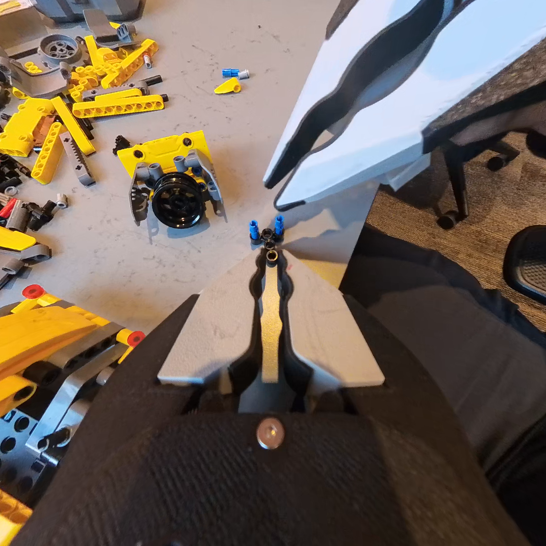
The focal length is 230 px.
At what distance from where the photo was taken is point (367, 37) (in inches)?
3.48

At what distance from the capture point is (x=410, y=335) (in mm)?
227

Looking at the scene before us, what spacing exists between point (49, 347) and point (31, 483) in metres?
0.054

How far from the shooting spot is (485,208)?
939mm

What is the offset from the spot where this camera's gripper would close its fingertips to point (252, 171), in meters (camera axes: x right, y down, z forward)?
(-0.016, -0.064, 0.027)

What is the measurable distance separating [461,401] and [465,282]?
128 mm

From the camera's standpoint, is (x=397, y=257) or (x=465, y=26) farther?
(x=397, y=257)

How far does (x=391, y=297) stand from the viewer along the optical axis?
0.243m

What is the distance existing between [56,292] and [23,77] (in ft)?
0.646

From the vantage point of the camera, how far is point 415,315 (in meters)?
0.234

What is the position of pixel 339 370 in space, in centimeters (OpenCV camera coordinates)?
(1.9, 2.8, 6.7)

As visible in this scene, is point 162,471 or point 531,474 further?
point 531,474

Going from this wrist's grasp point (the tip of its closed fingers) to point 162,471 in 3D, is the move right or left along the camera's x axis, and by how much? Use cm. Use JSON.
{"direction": "left", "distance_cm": 2.1}

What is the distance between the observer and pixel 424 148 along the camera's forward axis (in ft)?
0.276

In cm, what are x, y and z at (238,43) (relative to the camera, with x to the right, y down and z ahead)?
(-3.4, -23.1, 23.0)

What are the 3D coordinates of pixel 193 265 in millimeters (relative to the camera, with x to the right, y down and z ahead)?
(-54, -5, 155)

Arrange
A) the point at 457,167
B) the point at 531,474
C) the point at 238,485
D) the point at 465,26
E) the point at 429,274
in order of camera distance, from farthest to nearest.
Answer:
the point at 457,167, the point at 429,274, the point at 531,474, the point at 465,26, the point at 238,485

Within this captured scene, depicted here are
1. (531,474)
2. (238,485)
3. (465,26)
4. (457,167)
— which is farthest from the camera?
(457,167)

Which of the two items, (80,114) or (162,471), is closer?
(162,471)

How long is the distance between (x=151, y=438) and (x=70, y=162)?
0.229 metres

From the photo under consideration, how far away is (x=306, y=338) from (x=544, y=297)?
0.795ft

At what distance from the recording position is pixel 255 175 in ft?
0.585

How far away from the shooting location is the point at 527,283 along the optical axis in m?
0.194

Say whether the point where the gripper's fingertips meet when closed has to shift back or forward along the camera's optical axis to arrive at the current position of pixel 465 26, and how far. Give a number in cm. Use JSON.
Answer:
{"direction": "back", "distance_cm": 8.0}

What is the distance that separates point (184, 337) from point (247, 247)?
0.301 ft

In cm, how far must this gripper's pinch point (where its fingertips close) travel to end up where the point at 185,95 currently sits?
17.5

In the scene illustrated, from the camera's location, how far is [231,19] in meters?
0.243
